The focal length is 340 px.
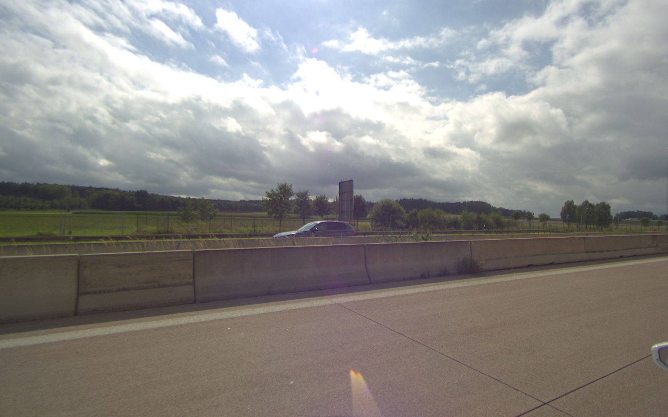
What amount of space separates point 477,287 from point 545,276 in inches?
105

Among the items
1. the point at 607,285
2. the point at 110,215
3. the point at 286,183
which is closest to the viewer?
the point at 607,285

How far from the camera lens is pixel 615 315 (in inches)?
203

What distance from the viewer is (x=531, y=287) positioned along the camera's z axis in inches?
268

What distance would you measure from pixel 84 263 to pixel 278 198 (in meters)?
51.3

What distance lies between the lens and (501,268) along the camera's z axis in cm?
924

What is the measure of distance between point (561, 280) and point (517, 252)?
2660 millimetres

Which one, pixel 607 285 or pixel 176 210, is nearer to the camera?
pixel 607 285

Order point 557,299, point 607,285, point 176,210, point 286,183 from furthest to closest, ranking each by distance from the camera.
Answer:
point 286,183 → point 176,210 → point 607,285 → point 557,299

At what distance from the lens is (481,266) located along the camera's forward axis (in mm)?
8897

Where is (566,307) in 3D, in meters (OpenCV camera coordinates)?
(3.73, 1.51, 5.57)

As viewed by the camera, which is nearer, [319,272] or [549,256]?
[319,272]

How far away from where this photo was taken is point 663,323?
4.80 meters

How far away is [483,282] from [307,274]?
3.82 metres

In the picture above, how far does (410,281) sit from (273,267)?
2891 mm

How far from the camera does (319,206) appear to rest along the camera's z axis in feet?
219

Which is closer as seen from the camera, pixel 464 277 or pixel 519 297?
pixel 519 297

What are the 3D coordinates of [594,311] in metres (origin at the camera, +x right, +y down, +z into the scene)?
(4.01, 1.51, 5.33)

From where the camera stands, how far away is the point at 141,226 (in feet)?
116

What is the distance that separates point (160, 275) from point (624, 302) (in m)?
7.80

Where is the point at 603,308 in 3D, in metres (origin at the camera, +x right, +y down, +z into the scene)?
(4.33, 1.51, 5.55)

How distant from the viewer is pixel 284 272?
6.54 m

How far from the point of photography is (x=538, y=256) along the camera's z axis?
10.7 meters
